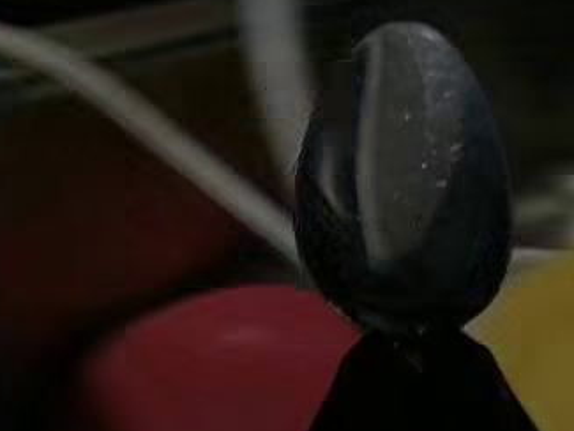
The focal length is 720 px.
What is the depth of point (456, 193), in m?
0.099
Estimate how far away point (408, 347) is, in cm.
10.0
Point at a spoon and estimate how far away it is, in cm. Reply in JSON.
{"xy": [401, 173], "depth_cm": 9.9}
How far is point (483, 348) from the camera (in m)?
0.101
